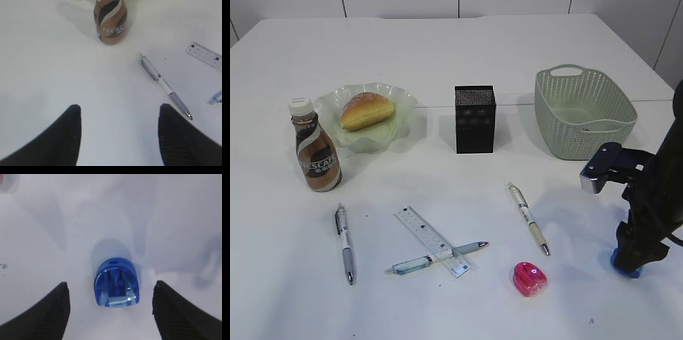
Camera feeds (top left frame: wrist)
wrist-cam TCP alignment to the coffee bottle @ (109,8):
Left 1.3cm, up 3.7cm
